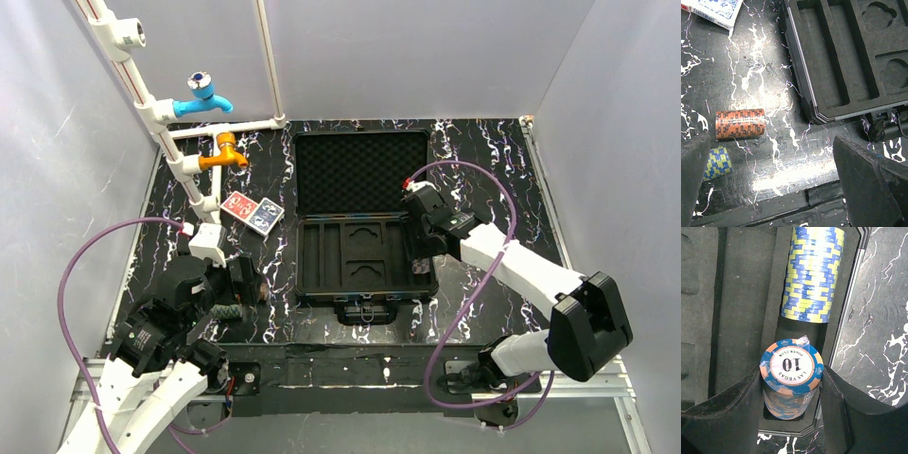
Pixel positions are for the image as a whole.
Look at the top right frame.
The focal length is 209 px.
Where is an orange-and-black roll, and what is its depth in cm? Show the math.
Position in the image: (740, 123)
Edge pixels: (715, 126), (764, 122)
Apparent size = sqrt((764 - 715)^2 + (126 - 122)^2) = 49 px
True size: about 6.8 cm
Distance from the camera = focal length * true size / apparent size = 209 * 6.8 / 49 = 29.0 cm
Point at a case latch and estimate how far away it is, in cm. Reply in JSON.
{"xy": [901, 126], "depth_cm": 34.6}
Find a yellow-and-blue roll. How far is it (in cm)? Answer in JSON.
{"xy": [718, 162], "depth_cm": 27.2}
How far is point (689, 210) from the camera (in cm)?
11.5
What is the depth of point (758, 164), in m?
0.321
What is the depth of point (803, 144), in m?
0.338
